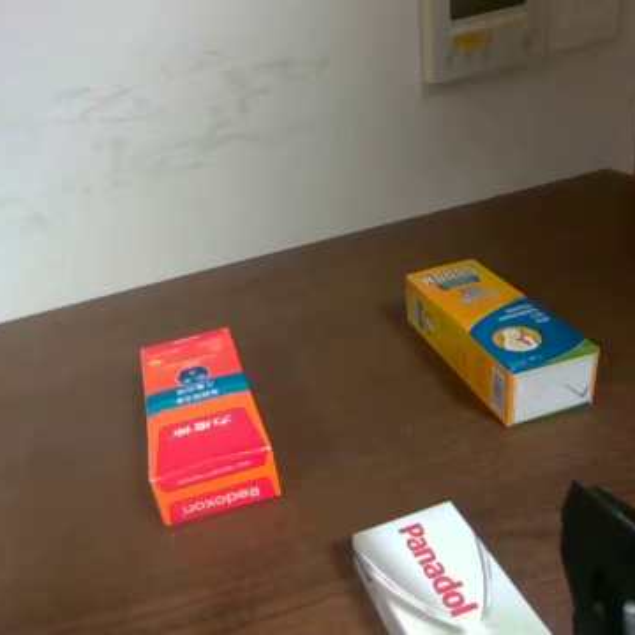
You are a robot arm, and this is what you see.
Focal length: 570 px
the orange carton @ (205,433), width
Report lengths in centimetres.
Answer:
Maybe 6.9 cm.
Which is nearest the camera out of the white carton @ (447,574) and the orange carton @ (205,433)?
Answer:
The white carton, by the look of it.
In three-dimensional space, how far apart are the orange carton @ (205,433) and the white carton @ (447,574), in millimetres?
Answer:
approx 147 mm
